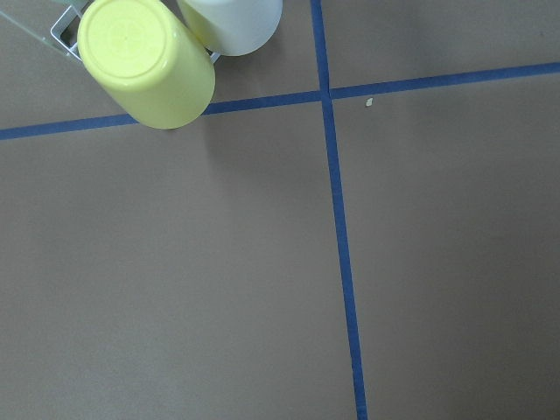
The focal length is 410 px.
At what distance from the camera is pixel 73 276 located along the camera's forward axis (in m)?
0.392

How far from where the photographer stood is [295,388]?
39.5 cm

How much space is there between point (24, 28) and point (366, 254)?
0.384 meters

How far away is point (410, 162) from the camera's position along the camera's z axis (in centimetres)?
38.2

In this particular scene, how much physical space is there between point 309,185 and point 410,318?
0.528 ft

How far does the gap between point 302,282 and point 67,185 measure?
24.2 cm

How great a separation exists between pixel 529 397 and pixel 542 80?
0.995 ft

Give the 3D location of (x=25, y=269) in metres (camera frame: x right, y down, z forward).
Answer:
(-0.246, 0.056, 0.392)

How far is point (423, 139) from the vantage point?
0.381 m

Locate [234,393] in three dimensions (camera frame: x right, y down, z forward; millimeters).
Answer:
(-45, 176, 396)

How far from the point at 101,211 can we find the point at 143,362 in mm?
152

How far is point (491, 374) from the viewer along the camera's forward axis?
39.1 centimetres

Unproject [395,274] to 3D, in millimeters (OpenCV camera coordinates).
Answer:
(110, 59, 388)

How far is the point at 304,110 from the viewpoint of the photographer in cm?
38.1

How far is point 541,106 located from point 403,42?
14.1 centimetres

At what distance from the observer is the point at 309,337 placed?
39.2cm

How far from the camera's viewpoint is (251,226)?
387 millimetres

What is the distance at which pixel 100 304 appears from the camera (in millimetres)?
393
